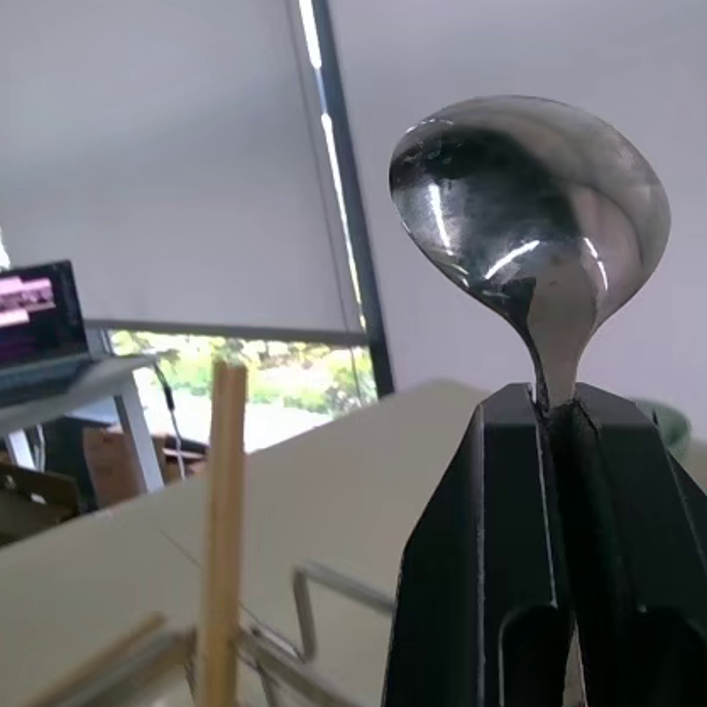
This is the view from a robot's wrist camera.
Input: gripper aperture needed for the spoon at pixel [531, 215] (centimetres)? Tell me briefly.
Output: Looks like 3.7 cm.
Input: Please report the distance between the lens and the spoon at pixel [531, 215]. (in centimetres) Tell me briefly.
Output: Close to 9.9 cm.
